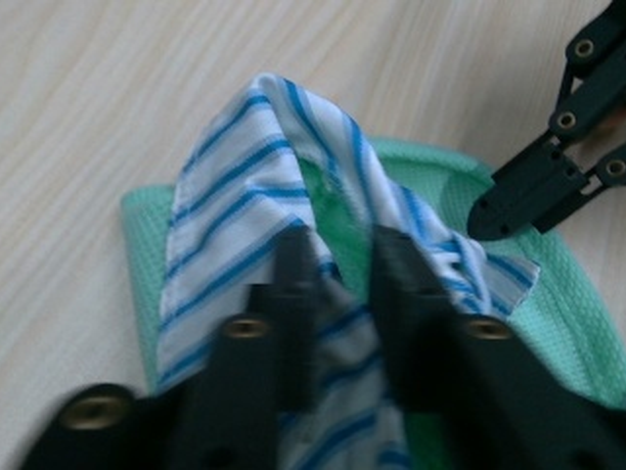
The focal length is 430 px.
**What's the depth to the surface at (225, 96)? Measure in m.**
~0.185 m

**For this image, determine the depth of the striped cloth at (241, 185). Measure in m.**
~0.135 m

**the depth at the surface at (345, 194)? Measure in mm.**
~144 mm

